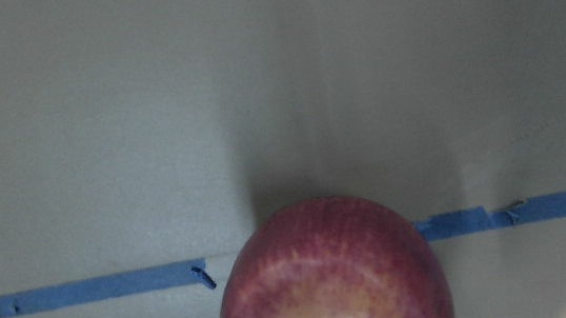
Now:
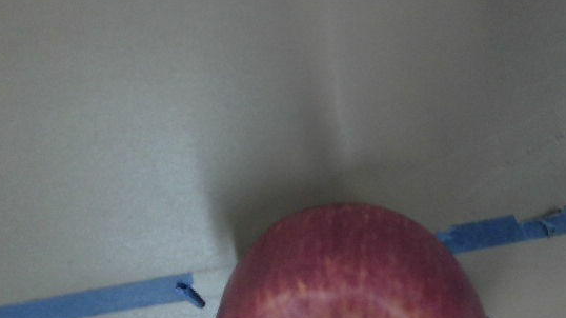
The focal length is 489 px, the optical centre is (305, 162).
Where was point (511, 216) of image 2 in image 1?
[481, 207]
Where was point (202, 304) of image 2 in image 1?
[213, 286]
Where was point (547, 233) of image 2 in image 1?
[512, 222]
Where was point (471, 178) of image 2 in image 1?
[446, 174]
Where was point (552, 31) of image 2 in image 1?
[512, 48]
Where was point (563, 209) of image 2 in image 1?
[526, 200]
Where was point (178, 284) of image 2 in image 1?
[192, 268]
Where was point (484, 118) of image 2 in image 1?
[456, 122]
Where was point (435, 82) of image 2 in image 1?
[413, 92]
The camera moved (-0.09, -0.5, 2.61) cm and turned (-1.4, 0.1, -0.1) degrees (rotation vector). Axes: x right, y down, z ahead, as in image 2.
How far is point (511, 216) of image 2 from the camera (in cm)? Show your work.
In image 1: (481, 207)
Lens distortion: small
Without the rotation = (481, 207) rotated by (1.4, -0.1, 0.1) degrees = (480, 195)
Disparity in x = 480 - 511 = -31 px
Pixels from centre = 480 - 305 = 175 px
Depth = (focal length * move right - pixels from centre * move ahead) / disparity = (489 * (-0.09) - 175 * 2.61) / (-31) = (-44.01 - 456.75) / (-31) = -500.76 / (-31) = 16.2 cm
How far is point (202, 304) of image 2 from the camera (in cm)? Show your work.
In image 1: (213, 286)
Lens distortion: small
Without the rotation = (213, 286) rotated by (1.4, -0.1, 0.1) degrees = (212, 273)
Disparity in y = 273 - 304 = -31 px
Pixels from centre = 273 - 162 = 111 px
Depth = (focal length * move down - pixels from centre * move ahead) / disparity = (489 * (-0.5) - 111 * 2.61) / (-31) = (-244.5 - 289.71) / (-31) = -534.21 / (-31) = 17.2 cm
